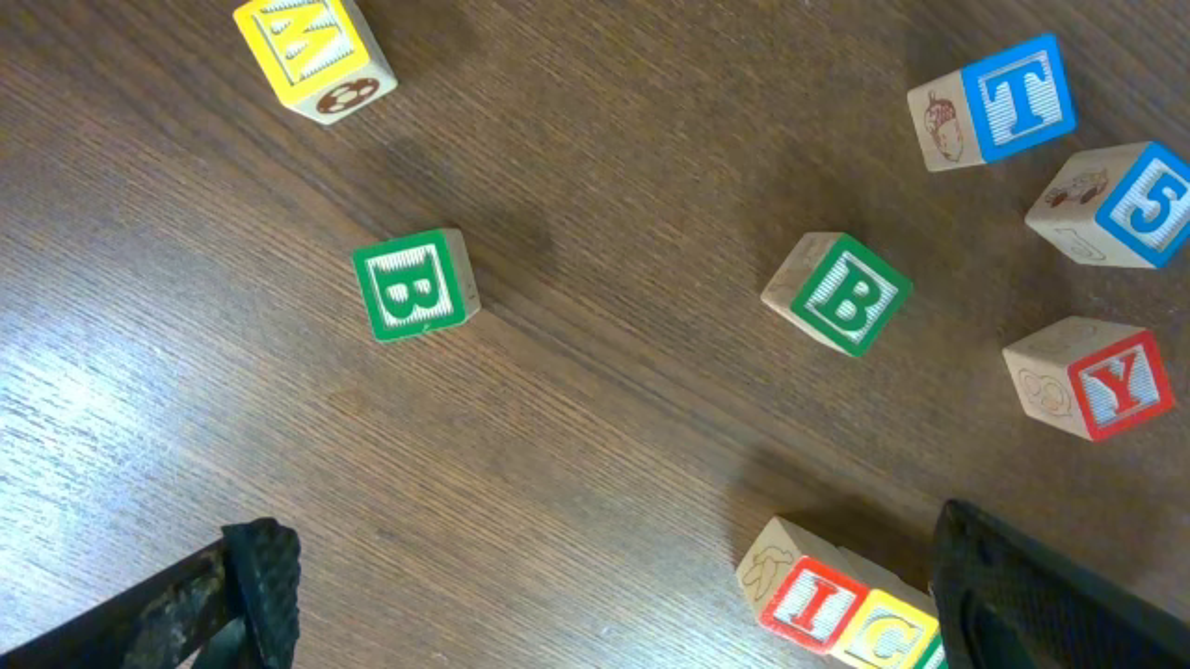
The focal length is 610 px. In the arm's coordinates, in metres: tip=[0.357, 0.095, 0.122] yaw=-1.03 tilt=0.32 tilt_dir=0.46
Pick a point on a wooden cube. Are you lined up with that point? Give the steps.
Wooden cube: pixel (1084, 365)
Spot straight below the gripper: (582, 378)
Offset right in the picture ≈ 0.167 m
Offset up in the picture ≈ 0.013 m
Picture right, in the arm's axes = (cos(yaw), sin(yaw)) = (cos(-1.03), sin(-1.03)) = (0.515, -0.857)
Picture up, in the arm's axes = (-sin(yaw), cos(yaw)) = (0.857, 0.515)
Move = offset right * picture right + offset up * picture up = 0.167 * (0.515, -0.857) + 0.013 * (0.857, 0.515) = (0.097, -0.136) m
Target = tip + move = (0.357, 0.095) + (0.097, -0.136) = (0.454, -0.041) m
Length of the move = sqrt(0.097^2 + (-0.136)^2) = 0.167 m
Lined up (within 0.02 m)? 0.167 >= 0.02, so no
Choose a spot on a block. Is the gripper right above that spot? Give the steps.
Block: pixel (1109, 212)
Spot straight below the gripper: (582, 378)
Offset right in the picture ≈ 0.167 m
Offset up in the picture ≈ 0.062 m
Picture right, in the arm's axes = (cos(yaw), sin(yaw)) = (cos(-1.03), sin(-1.03)) = (0.515, -0.857)
Picture up, in the arm's axes = (-sin(yaw), cos(yaw)) = (0.857, 0.515)
Move = offset right * picture right + offset up * picture up = 0.167 * (0.515, -0.857) + 0.062 * (0.857, 0.515) = (0.139, -0.111) m
Target = tip + move = (0.357, 0.095) + (0.139, -0.111) = (0.496, -0.016) m
Length of the move = sqrt(0.139^2 + (-0.111)^2) = 0.178 m
Lined up (within 0.02 m)? 0.178 >= 0.02, so no
